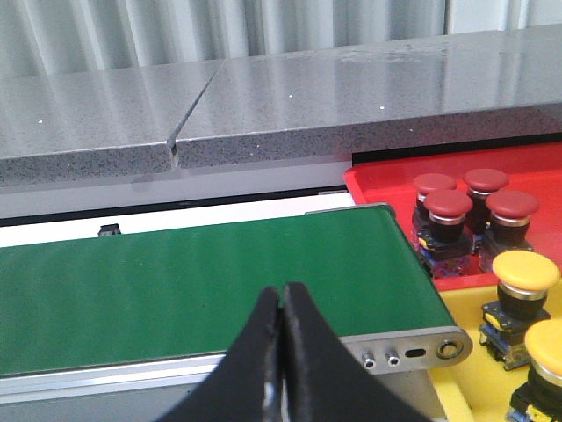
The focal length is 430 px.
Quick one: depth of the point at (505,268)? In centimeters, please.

Approximately 28.1 centimeters.

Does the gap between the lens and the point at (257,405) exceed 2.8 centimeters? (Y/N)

Y.

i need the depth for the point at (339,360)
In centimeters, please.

Maybe 7.7 centimeters.

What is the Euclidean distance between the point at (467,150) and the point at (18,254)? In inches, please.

Somewhere around 20.0 inches.

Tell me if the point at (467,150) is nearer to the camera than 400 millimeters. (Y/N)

N.

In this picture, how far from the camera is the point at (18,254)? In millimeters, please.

Roughly 371 millimeters from the viewpoint.

